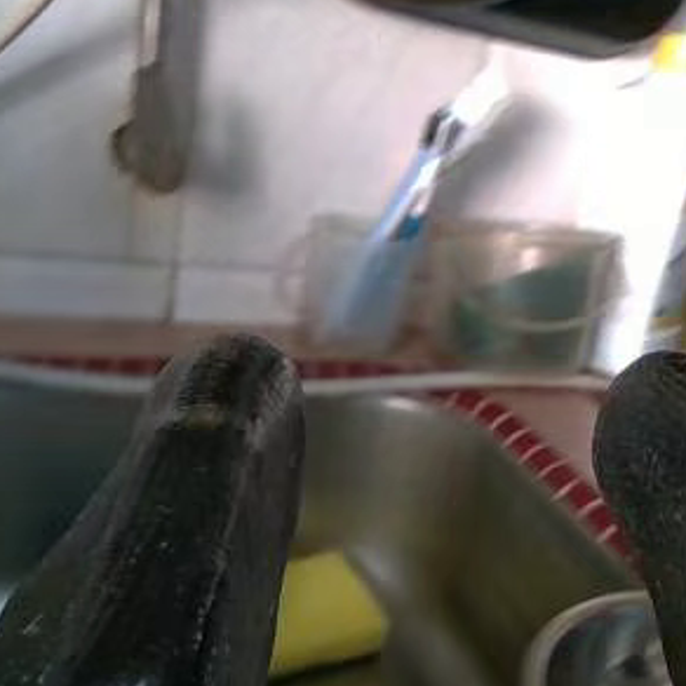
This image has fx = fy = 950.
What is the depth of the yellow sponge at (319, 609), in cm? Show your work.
True span ≈ 6.6 cm
Edges: (307, 557), (332, 662)
Apparent span = √((332 - 307)² + (662 - 557)²) = 108 px
Distance = focal length · true span / apparent span = 950 · 6.6 / 108 = 58.1 cm
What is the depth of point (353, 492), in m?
0.579
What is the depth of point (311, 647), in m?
0.528
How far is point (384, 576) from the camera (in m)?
0.584
